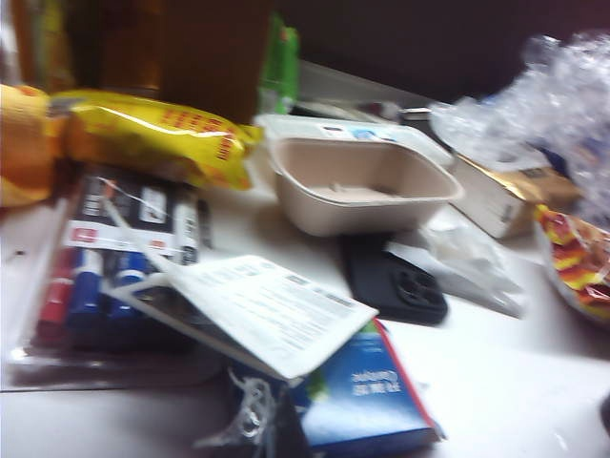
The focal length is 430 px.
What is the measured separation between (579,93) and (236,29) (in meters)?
0.380

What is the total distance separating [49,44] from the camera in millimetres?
398

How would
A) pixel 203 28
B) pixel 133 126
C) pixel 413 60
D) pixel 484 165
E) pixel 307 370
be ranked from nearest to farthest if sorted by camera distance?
pixel 307 370 → pixel 133 126 → pixel 203 28 → pixel 484 165 → pixel 413 60

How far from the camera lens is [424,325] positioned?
1.090ft

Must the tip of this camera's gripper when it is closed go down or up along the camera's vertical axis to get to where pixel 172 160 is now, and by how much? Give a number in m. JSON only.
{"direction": "up", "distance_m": 0.089}

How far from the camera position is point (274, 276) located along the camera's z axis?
0.302 m

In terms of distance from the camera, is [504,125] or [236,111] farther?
[504,125]

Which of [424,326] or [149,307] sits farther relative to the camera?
[424,326]

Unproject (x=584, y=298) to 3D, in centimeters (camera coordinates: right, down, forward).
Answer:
(21.5, 5.4, 34.4)

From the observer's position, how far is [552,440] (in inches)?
10.88

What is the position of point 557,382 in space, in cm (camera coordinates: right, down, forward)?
(18.0, 11.2, 32.2)

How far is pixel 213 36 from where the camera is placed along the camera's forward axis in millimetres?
377

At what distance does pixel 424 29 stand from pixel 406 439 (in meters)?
0.591

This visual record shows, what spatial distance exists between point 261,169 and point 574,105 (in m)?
0.354

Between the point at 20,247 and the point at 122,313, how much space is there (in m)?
0.118

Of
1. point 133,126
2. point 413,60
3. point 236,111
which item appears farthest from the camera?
point 413,60

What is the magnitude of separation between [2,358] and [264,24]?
1.021 feet

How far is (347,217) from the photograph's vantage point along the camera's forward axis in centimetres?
35.0

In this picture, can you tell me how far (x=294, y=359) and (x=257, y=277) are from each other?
9.6cm

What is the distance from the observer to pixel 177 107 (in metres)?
0.360

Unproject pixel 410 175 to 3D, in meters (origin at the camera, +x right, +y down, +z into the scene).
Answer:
(0.104, -0.059, 0.463)

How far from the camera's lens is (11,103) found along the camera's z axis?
269 millimetres

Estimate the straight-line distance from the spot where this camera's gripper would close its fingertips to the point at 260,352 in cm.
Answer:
10.2

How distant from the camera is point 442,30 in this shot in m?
0.640

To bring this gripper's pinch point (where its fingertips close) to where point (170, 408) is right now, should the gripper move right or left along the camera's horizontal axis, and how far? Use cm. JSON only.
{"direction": "left", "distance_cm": 6.5}

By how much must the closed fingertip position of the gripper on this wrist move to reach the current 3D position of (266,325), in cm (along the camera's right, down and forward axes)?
(-1.5, 1.2, 13.0)

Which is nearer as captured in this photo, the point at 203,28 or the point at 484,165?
the point at 203,28
